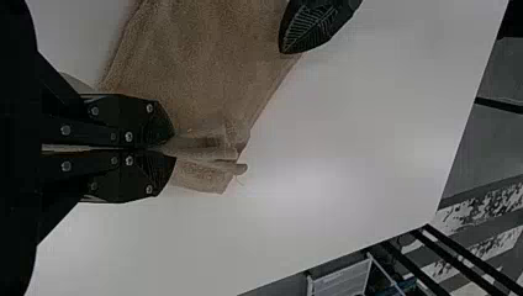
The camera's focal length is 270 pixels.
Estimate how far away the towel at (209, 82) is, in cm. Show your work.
Actual size ≈ 17.0 cm
Edge pixels: (119, 38), (262, 108)
Apparent size = √((262 − 119)² + (108 − 38)²) = 159 px
Distance from the camera = focal length × actual size ÷ apparent size = 270 × 17.0 ÷ 159 = 28.9 cm
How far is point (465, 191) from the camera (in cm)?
251.8
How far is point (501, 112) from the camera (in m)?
2.235
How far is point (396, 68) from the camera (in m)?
0.419
